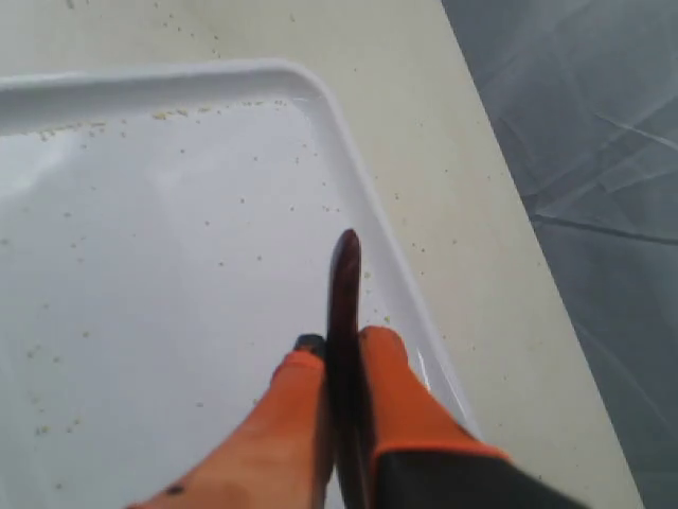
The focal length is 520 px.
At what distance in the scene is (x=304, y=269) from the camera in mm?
245

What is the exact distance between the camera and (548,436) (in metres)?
0.315

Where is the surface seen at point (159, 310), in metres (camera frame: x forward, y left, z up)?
(0.200, 0.068, -0.030)

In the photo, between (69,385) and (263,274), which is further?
(263,274)

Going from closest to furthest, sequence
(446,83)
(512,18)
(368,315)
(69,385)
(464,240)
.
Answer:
(69,385) → (368,315) → (464,240) → (446,83) → (512,18)

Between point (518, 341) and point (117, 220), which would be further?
point (518, 341)

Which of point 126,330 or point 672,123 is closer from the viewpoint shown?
point 126,330

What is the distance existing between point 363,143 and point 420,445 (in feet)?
0.798

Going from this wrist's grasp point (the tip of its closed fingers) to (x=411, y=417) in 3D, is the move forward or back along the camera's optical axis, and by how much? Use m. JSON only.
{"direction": "back", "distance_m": 0.041}

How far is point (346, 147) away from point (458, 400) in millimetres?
142

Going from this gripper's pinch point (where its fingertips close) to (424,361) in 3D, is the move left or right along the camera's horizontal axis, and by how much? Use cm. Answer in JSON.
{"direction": "right", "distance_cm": 4.3}

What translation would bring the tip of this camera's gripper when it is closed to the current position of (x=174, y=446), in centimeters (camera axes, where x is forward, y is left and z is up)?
(6.8, 6.0, -4.3)

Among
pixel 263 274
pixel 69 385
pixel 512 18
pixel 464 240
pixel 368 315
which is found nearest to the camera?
pixel 69 385

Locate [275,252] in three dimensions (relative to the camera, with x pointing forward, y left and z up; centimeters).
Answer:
(23.9, 2.8, -0.9)

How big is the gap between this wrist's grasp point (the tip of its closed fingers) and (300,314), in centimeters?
11.8

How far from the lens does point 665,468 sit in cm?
46.5

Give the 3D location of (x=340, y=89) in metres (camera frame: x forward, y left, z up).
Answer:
(0.302, -0.002, 0.082)

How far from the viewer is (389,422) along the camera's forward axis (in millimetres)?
77

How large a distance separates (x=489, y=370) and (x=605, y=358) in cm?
25.1

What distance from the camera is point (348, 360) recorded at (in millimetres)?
102

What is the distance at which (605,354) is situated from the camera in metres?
0.490

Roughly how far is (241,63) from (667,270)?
38.8cm

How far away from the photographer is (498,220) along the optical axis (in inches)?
13.93

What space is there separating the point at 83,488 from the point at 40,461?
1.6 centimetres

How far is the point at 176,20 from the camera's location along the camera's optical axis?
0.819ft

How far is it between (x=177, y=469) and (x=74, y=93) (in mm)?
145

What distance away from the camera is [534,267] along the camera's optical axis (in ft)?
1.187
